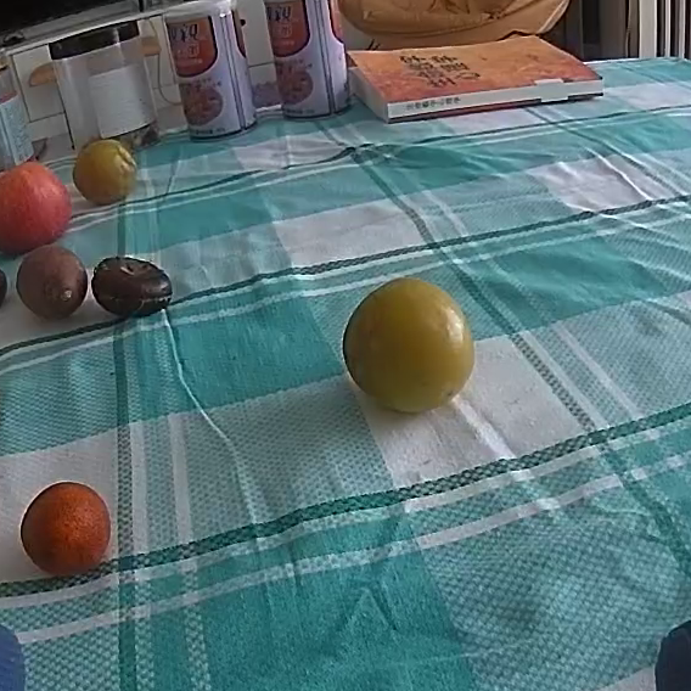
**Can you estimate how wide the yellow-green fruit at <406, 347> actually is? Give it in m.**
Approximately 0.049 metres.

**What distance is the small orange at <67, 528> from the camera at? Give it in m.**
Approximately 0.233 metres.

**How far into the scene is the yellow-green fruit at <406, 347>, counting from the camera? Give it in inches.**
Approximately 10.7 inches.

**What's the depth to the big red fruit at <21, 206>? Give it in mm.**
Approximately 455 millimetres.

